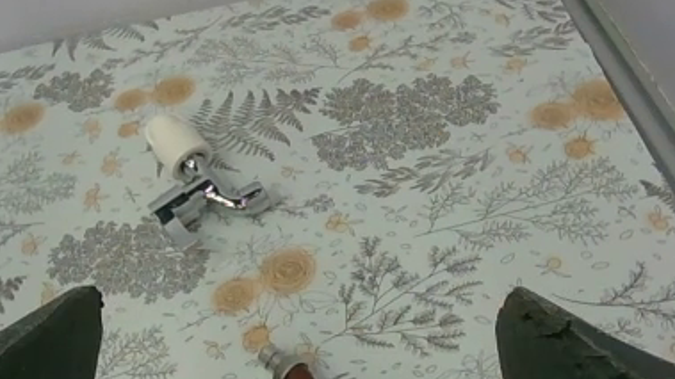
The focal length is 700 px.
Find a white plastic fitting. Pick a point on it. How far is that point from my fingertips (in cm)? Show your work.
Where the fingertips would meet: at (296, 305), depth ~ 14.9 cm
White plastic fitting: at (173, 139), depth ~ 53.5 cm
Forward = object depth - fingertip depth = 53.5 - 14.9 = 38.6 cm
Right of the fingertips ~ -10.0 cm
Down from the fingertips ~ -8.2 cm
Distance = sqrt(forward**2 + right**2 + down**2) = sqrt(38.6**2 + (-10.0)**2 + (-8.2)**2) = 40.7 cm
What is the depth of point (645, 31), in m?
0.579
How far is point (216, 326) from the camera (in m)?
0.472
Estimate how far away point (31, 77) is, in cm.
68.7
